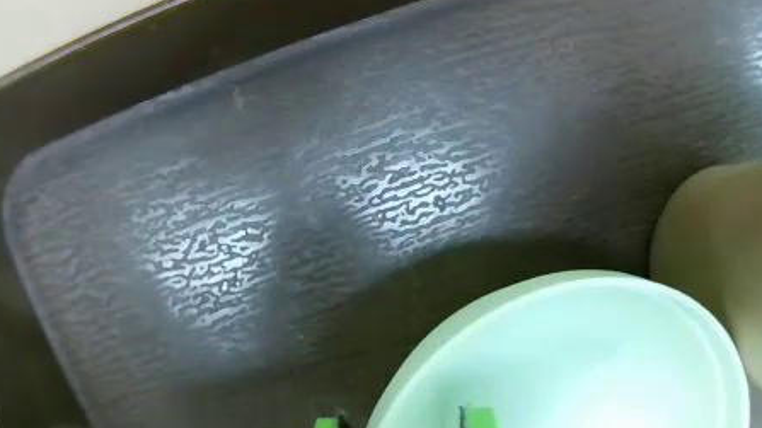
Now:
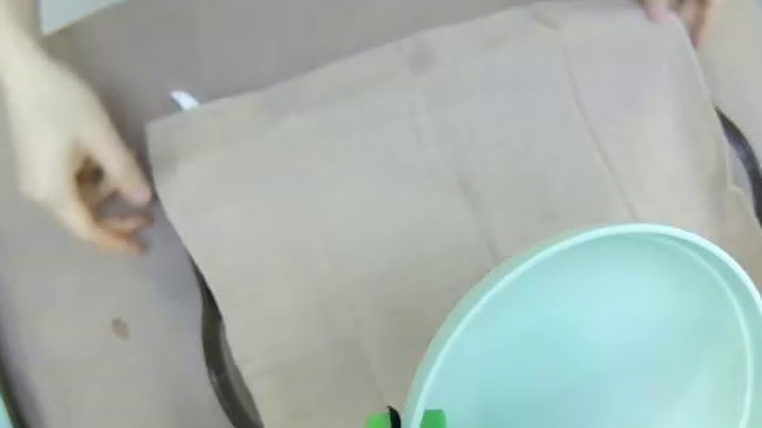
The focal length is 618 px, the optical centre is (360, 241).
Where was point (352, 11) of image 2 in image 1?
out of view
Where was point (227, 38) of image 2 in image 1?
out of view
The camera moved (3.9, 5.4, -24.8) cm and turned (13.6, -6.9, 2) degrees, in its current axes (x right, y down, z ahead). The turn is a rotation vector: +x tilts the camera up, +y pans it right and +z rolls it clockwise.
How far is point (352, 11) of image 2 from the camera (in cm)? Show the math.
Match in image 1: out of view, so can't triangulate
Depth by eye ≈ 44.5 cm
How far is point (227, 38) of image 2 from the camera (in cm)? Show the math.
Match in image 1: out of view, so can't triangulate
Depth by eye ≈ 43.0 cm
